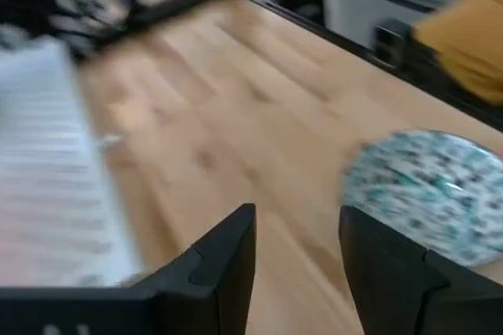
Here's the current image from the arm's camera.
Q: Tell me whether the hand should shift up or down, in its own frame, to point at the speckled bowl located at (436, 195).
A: down
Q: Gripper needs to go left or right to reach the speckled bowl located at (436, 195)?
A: right
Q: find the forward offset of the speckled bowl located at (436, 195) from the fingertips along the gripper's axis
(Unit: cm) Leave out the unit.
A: 15.5
